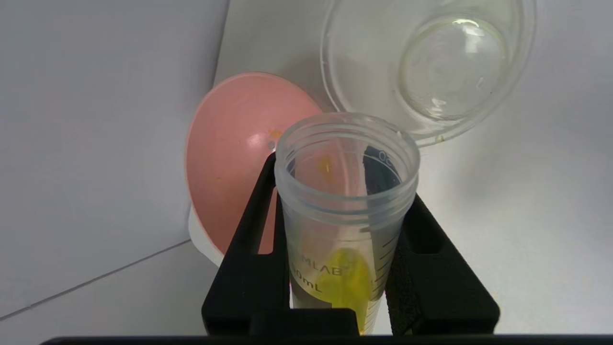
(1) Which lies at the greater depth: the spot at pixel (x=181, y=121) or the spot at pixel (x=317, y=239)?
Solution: The spot at pixel (x=181, y=121).
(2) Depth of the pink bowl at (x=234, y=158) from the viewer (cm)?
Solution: Around 27.8 cm.
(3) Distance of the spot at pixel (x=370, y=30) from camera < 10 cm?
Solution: No.
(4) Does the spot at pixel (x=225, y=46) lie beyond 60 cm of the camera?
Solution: No.
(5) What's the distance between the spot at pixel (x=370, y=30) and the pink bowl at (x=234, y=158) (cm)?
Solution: Around 15.4 cm.
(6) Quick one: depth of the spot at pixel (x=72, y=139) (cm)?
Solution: Around 24.0 cm.
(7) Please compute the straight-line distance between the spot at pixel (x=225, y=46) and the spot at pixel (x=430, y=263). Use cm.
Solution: Around 29.6 cm.
